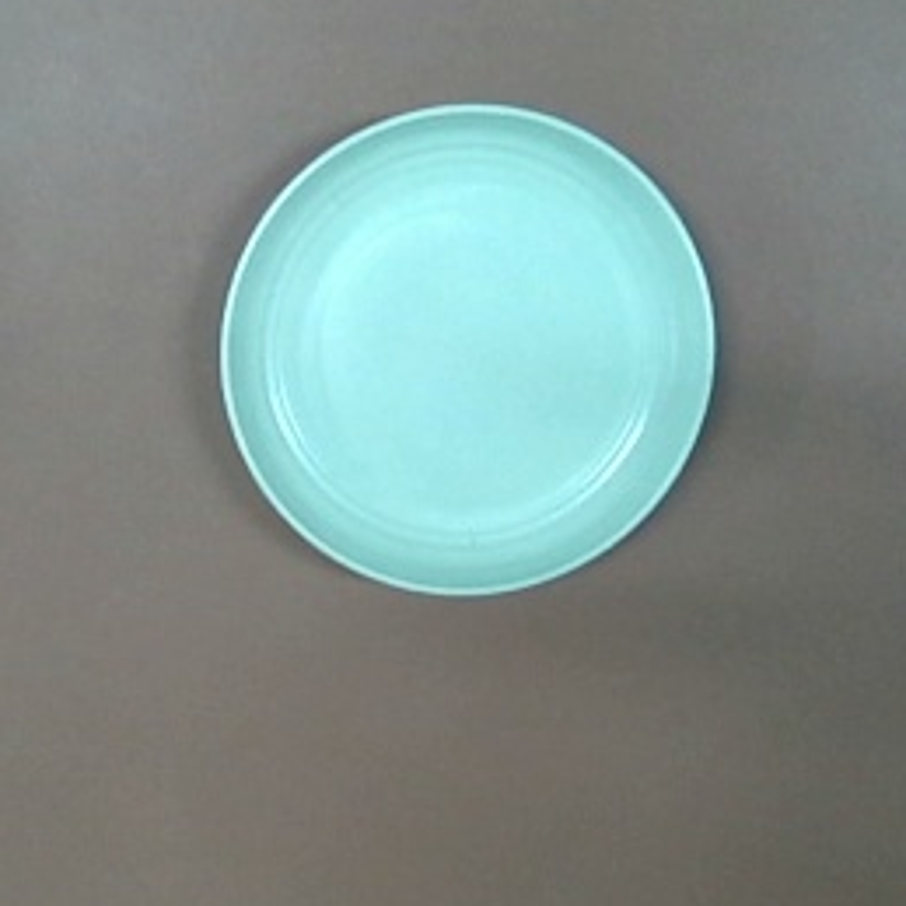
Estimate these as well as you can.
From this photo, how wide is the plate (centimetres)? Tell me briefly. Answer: roughly 19.8 centimetres
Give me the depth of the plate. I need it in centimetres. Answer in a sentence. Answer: I'd say 56.6 centimetres.
